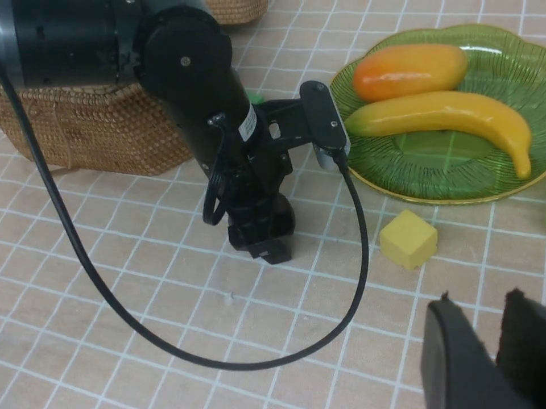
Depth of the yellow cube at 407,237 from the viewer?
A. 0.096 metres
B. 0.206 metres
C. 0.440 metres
C. 0.440 metres

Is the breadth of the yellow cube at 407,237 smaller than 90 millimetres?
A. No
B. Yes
B. Yes

